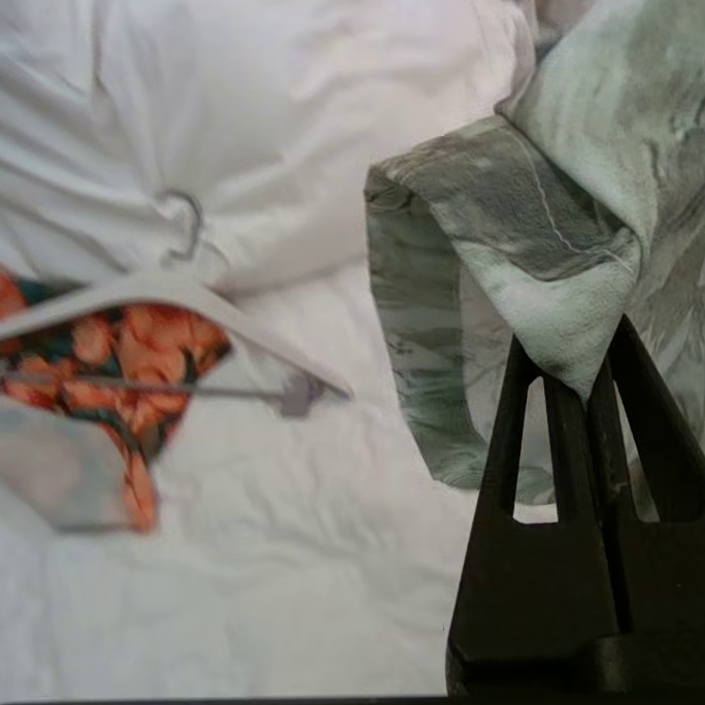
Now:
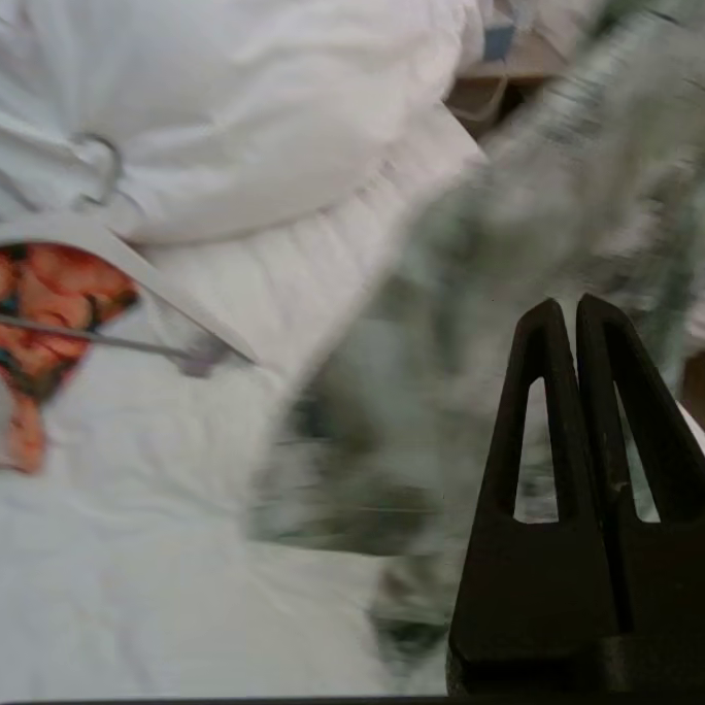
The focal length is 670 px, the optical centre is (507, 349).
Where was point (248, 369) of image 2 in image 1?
[346, 404]
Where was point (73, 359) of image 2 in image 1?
[176, 413]
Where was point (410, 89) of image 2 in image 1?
[470, 104]
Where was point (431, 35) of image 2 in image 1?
[484, 49]
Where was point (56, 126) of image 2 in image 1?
[137, 186]
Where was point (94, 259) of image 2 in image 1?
[185, 312]
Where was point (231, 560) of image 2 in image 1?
[354, 602]
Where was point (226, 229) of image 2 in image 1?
[307, 268]
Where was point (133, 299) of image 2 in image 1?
[226, 348]
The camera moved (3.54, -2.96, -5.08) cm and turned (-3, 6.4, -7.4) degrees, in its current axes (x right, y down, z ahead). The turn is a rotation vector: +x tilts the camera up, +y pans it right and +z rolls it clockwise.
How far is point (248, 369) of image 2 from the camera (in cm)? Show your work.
In image 1: (346, 404)
Lens distortion: small
Corrected for the turn = (346, 404) rotated by (3, -6.4, 7.4) degrees = (261, 343)
Parallax in y = 343 - 369 = -26 px
Pixels from centre = 343 - 349 = -6 px
Depth = (focal length * move down - pixels from centre * move ahead) / parallax = (670 * (-2.96) - (-6) * (-5.08)) / (-26) = (-1983.2 - 30.48) / (-26) = -2013.68 / (-26) = 77.4 cm
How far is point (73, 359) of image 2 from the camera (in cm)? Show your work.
In image 1: (176, 413)
Lens distortion: small
Corrected for the turn = (176, 413) rotated by (3, -6.4, 7.4) degrees = (74, 330)
Parallax in y = 330 - 359 = -29 px
Pixels from centre = 330 - 349 = -19 px
Depth = (focal length * move down - pixels from centre * move ahead) / parallax = (670 * (-2.96) - (-19) * (-5.08)) / (-29) = (-1983.2 - 96.52) / (-29) = -2079.72 / (-29) = 71.7 cm
